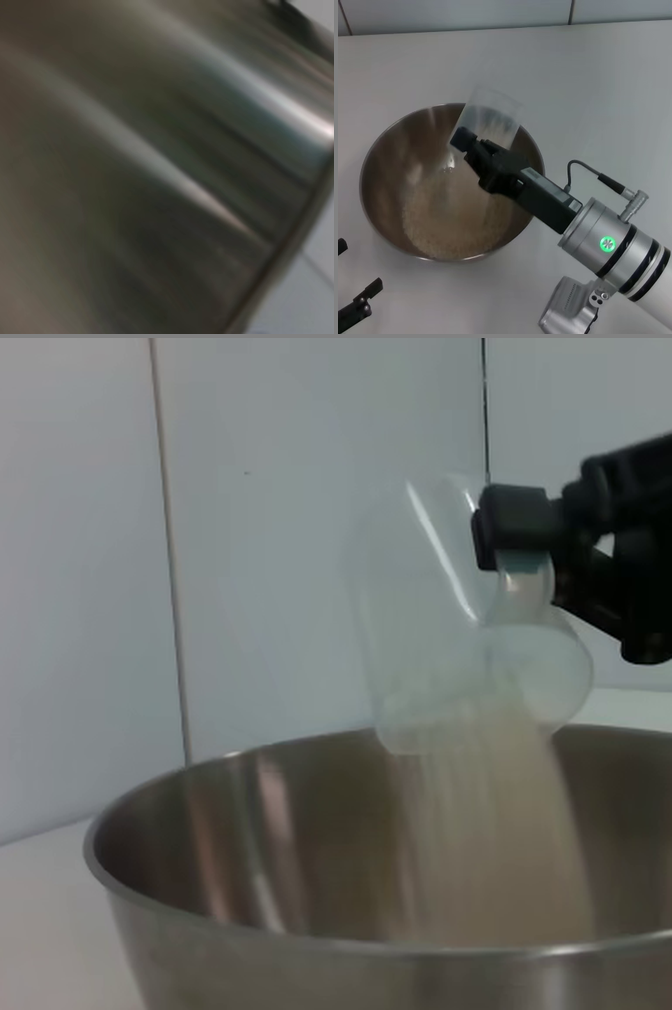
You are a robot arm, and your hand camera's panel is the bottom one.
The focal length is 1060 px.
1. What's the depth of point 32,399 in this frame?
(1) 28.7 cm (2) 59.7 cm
2
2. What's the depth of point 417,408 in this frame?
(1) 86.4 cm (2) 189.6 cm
1
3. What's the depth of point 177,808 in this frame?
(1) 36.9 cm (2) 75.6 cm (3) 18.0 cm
1
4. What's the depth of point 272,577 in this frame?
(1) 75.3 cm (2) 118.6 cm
1
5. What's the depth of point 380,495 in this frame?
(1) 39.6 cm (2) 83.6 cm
2
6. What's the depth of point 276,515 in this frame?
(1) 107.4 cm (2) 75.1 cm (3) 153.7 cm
2
